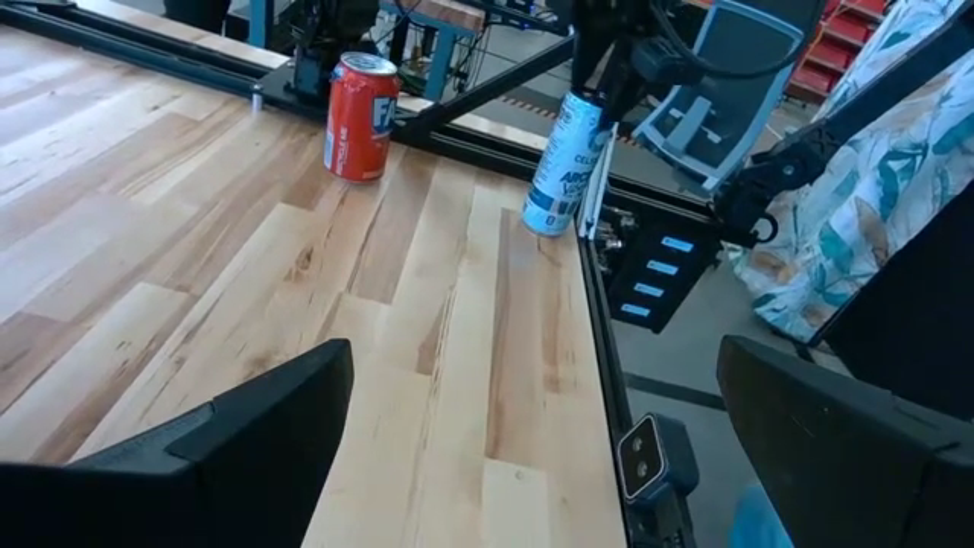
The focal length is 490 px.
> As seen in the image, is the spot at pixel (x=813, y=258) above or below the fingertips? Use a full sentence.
In the image, the spot at pixel (x=813, y=258) is above the fingertips.
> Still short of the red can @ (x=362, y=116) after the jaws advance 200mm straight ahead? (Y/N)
Y
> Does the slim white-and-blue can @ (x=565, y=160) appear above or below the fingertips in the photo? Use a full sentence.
The slim white-and-blue can @ (x=565, y=160) appears above the fingertips in the photo.
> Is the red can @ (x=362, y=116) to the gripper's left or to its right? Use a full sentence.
To reach the red can @ (x=362, y=116), the hand has to go left.
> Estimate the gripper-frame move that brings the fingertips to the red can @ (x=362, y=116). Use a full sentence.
The hand-frame displacement from the fingertips to the red can @ (x=362, y=116) is 0.139m to the left, 0.040m up and 0.419m forward.
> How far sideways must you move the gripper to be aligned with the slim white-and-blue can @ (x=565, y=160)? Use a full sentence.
The left-right offset of the slim white-and-blue can @ (x=565, y=160) with respect to the end effector is 0.067m to the right.
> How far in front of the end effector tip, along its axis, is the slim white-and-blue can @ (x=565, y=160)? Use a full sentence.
Moving straight along its axis, the tool tip reaches the level of the slim white-and-blue can @ (x=565, y=160) after 0.433m.
